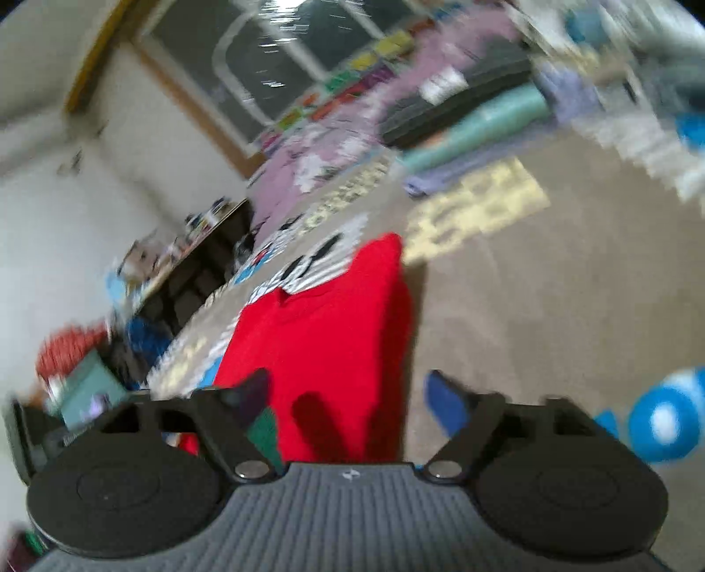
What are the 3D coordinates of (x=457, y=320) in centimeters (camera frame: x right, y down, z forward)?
(6.4, 1.3, 18.5)

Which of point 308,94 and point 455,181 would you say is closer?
point 455,181

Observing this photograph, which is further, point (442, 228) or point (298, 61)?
point (298, 61)

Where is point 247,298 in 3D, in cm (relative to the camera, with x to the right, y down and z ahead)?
(-20.2, -0.1, 64.0)

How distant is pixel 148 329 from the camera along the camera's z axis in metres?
1.292

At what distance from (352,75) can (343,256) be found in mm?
1438

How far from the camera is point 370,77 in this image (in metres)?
1.363

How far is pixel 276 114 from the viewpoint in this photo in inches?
62.92

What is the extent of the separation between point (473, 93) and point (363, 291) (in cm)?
25.2

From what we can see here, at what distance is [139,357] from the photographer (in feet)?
3.845

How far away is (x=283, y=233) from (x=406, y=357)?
2.839 feet

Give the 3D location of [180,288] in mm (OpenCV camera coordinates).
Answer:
(-1110, -68, 1985)

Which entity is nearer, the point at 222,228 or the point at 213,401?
the point at 213,401

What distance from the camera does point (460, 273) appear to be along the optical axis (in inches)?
8.57

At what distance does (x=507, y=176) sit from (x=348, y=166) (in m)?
1.047

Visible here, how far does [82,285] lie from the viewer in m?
1.433

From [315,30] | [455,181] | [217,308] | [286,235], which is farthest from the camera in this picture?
[315,30]

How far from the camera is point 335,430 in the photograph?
14.2cm

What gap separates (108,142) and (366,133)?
208.8cm

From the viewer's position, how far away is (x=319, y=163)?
1343mm

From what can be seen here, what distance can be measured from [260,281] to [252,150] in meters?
1.443

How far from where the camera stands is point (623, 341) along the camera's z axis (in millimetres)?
98

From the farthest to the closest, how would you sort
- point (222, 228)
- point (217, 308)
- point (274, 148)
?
point (222, 228)
point (274, 148)
point (217, 308)
